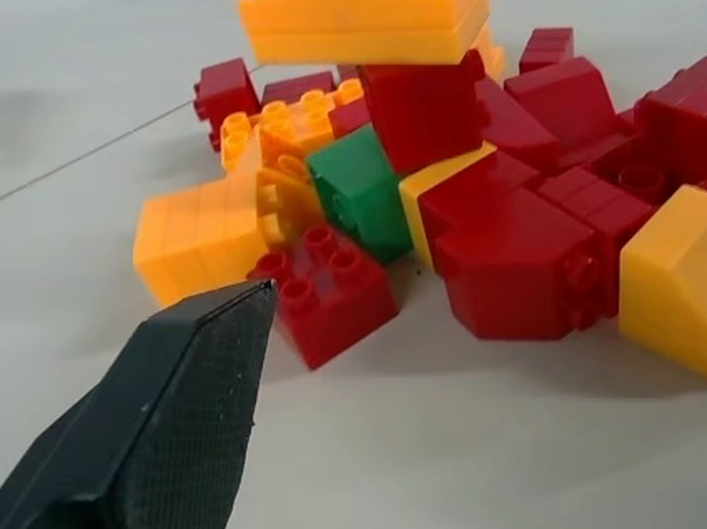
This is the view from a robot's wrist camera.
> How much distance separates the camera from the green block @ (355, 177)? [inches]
7.7
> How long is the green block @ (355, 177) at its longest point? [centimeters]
4.2
